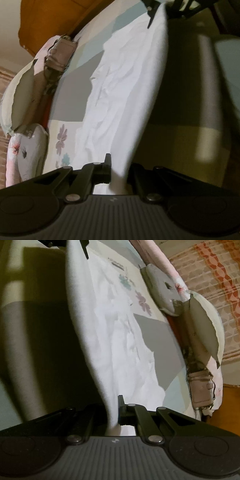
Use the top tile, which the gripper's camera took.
[INFO] the wooden headboard at (x=50, y=22) observed depth: 32 inches.
[INFO] distance from camera to the pinkish-brown bag at (x=59, y=55): 27 inches.
[INFO] greater camera distance (the surface at (x=68, y=157), the bed at (x=76, y=81)): The bed at (x=76, y=81).
[INFO] the surface at (x=8, y=179) compared to the surface at (x=201, y=34), nearer: The surface at (x=201, y=34).
[INFO] distance camera to the surface at (x=58, y=85): 28 inches.
[INFO] depth at the surface at (x=67, y=15): 29 inches.
[INFO] the surface at (x=38, y=59) z distance from camera: 32 inches.
